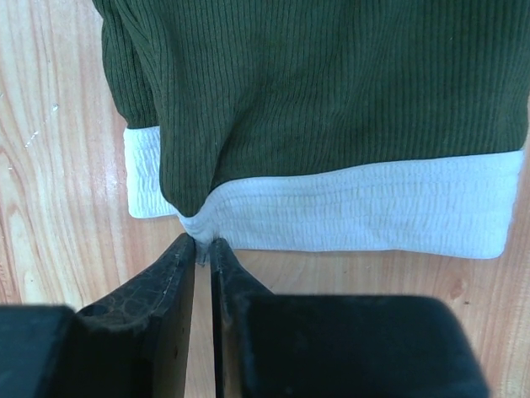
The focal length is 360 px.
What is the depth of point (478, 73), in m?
0.12
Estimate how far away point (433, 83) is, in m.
0.12
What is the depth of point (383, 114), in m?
0.12
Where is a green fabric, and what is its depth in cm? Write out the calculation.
Location: (287, 88)
Edges: (118, 107), (526, 107)
Span in the image = 526 − 118 = 408 px
True span ≈ 14.0 cm
Distance from the camera = focal length × true span / span in the image = 360 × 14.0 / 408 = 12.4 cm
